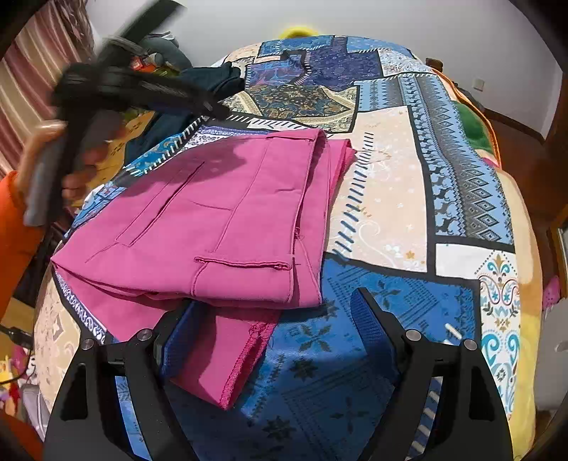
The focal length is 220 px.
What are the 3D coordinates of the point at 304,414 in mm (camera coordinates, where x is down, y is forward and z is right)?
(84, 77, 13)

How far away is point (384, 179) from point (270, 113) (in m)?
0.23

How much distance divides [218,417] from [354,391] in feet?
0.22

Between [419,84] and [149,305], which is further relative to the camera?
[419,84]

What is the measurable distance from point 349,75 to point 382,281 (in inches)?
19.36

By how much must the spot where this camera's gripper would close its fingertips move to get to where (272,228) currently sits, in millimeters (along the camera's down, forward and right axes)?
(-41, 8, -4)

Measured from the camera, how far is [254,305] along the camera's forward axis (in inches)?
4.29

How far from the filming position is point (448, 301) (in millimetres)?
100

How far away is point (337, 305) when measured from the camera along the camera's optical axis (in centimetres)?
11.9

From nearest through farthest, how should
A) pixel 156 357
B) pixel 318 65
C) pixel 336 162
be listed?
pixel 156 357 → pixel 336 162 → pixel 318 65

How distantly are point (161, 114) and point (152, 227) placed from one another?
1.455 feet

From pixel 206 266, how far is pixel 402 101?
1.262ft

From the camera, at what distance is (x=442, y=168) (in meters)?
0.16

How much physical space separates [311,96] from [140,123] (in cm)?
76.6

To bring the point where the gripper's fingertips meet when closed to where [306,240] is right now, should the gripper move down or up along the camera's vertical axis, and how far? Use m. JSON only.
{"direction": "up", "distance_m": 0.033}

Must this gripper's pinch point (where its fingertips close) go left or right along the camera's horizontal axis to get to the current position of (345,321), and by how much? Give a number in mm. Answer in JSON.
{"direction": "right", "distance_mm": 37}

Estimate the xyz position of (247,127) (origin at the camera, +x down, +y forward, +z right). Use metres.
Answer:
(-0.170, 0.314, -0.046)

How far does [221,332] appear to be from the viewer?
4.18 inches

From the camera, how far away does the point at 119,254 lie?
12.7cm

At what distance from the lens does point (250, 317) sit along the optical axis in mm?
113

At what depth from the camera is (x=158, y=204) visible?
0.524ft

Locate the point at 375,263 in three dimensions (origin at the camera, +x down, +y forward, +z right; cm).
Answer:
(1.9, 13.6, 6.6)

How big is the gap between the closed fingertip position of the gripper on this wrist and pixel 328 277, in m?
0.03

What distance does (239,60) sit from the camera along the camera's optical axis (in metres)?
0.56

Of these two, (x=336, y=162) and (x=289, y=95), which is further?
(x=289, y=95)

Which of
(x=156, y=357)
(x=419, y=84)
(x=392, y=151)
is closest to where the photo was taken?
(x=156, y=357)

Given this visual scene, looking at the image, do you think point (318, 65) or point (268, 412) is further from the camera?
point (318, 65)
